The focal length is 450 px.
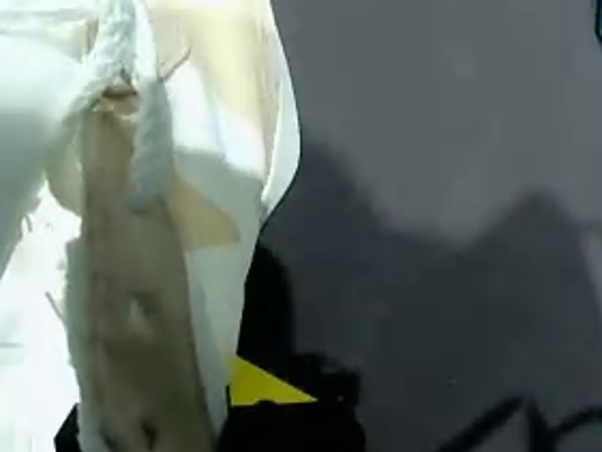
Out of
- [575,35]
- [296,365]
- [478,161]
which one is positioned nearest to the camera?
[296,365]

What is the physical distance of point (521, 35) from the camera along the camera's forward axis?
0.250 metres

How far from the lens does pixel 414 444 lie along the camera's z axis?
0.226 metres

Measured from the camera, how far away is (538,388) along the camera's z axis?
0.788 feet

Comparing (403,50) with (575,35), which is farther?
(575,35)

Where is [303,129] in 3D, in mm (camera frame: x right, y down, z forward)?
(2, -48, 224)

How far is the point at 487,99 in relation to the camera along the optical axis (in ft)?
0.793

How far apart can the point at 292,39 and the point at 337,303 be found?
0.448 feet

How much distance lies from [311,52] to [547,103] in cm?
15.4

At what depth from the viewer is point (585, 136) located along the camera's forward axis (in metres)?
0.254

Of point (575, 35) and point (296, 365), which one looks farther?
point (575, 35)

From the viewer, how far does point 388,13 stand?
9.24 inches

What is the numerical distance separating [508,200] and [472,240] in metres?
0.034

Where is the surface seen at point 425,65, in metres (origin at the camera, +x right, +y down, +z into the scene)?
(0.072, -0.087, 0.236)

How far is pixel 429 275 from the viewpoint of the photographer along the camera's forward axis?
0.231m

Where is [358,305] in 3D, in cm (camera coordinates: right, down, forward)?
(3.0, 3.9, 22.4)

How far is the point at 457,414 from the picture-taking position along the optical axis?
0.231m

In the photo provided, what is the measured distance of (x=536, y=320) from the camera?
0.791ft

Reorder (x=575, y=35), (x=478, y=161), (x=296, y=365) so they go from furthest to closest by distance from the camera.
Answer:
(x=575, y=35) > (x=478, y=161) > (x=296, y=365)

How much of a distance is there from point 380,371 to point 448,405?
5.0 centimetres

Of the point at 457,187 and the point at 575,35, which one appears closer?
the point at 457,187

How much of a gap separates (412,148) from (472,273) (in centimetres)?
7.4

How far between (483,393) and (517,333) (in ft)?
0.127
